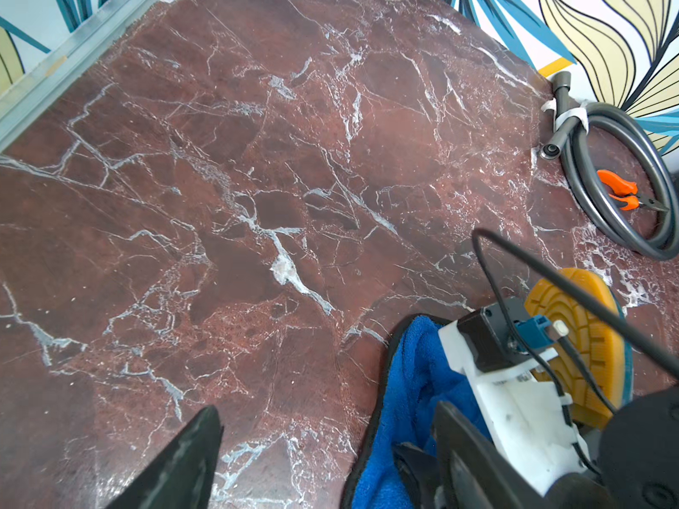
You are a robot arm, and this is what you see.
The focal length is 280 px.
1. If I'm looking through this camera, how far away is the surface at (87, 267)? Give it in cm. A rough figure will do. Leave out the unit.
20
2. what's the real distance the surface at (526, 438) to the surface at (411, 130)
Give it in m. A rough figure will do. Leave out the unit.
0.30
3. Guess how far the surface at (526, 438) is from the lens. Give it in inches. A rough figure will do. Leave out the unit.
7
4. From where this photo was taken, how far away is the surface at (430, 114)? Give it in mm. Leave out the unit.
361
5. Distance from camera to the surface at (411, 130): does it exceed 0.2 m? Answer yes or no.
yes
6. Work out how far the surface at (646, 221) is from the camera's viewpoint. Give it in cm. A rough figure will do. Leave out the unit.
46
